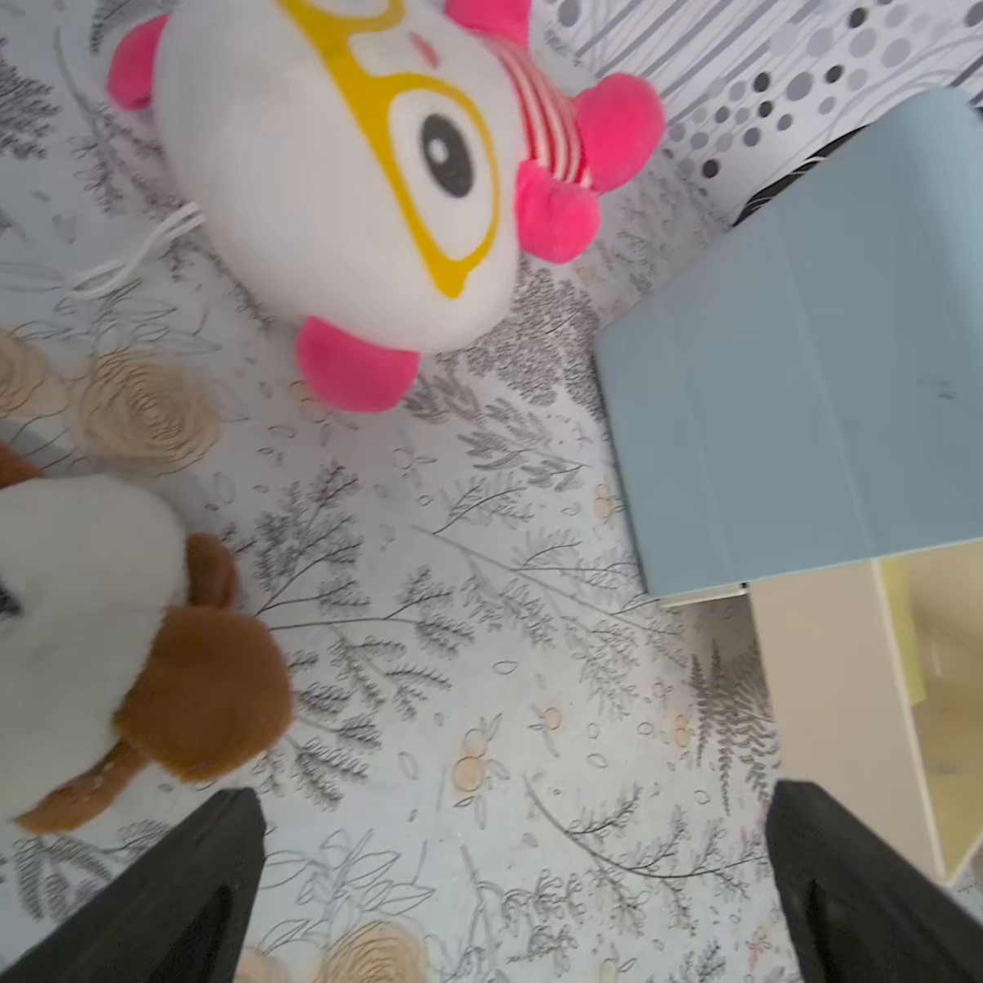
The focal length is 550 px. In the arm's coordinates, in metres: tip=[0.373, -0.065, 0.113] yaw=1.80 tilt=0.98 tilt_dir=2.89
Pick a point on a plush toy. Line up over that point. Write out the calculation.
Plush toy: pixel (52, 657)
Where the gripper would land: (320, 767)
Gap right in the picture ≈ -0.071 m
Gap up in the picture ≈ 0.026 m
Picture right, in the arm's axes = (cos(yaw), sin(yaw)) = (cos(1.80), sin(1.80)) = (-0.227, 0.974)
Picture up, in the arm's axes = (-sin(yaw), cos(yaw)) = (-0.974, -0.227)
Move = gap right × picture right + gap up × picture up = -0.071 × (-0.227, 0.974) + 0.026 × (-0.974, -0.227) = (-0.009, -0.075) m
New position = tip + move = (0.373, -0.065) + (-0.009, -0.075) = (0.364, -0.140) m
Length of the move = √((-0.009)² + (-0.075)²) = 0.076 m
Lined up before the move (within 0.02 m)? 0.076 ≥ 0.02, so no
